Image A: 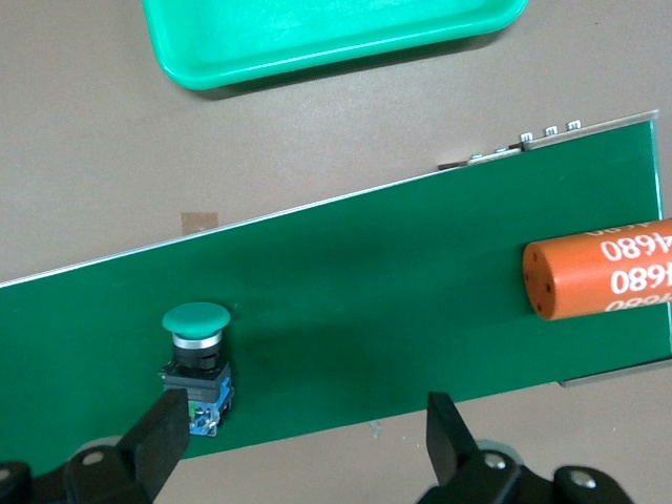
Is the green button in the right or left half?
left
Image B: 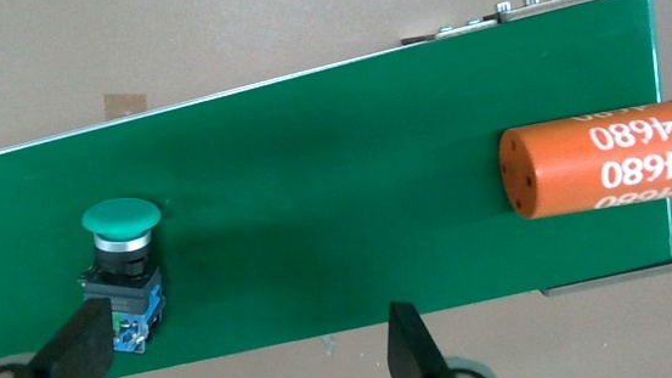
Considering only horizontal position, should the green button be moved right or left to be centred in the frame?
right
